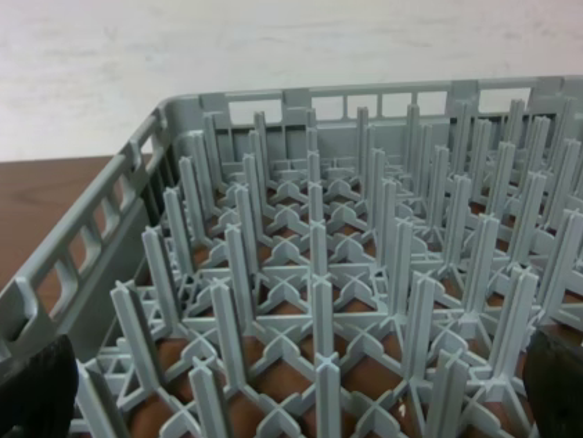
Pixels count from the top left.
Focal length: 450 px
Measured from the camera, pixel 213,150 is 48.3cm away.
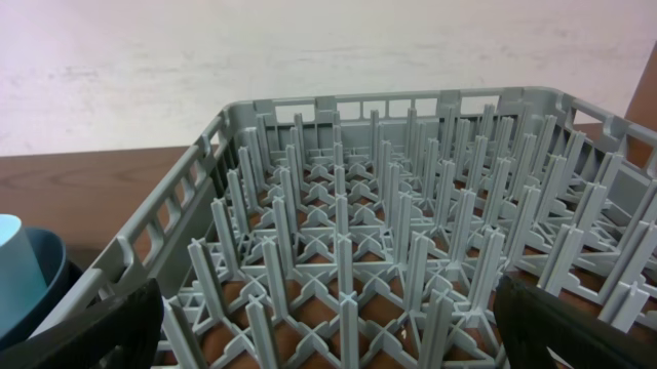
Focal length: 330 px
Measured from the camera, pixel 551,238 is 34.3cm away.
